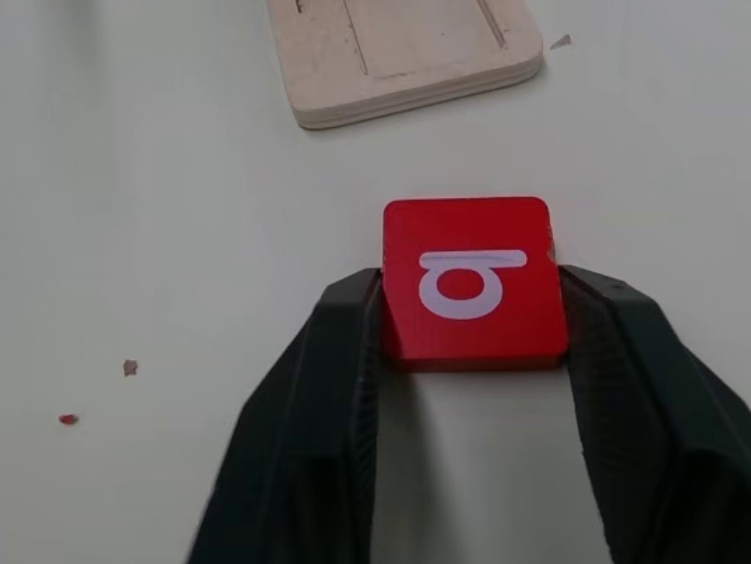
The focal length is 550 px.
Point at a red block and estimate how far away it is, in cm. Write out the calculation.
Location: (472, 286)
Endpoints: (384, 285), (559, 282)
Size in pixels = √((559 − 384)² + (285 − 282)²) = 175 px
Real size ≈ 3.0 cm
Distance from the camera = focal length × real size ÷ size in pixels = 550 × 3.0 ÷ 175 = 9.4 cm
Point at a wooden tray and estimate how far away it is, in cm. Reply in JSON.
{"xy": [398, 10], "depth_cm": 14.2}
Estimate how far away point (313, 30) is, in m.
0.14
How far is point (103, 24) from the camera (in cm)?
14.6
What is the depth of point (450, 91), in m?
0.13
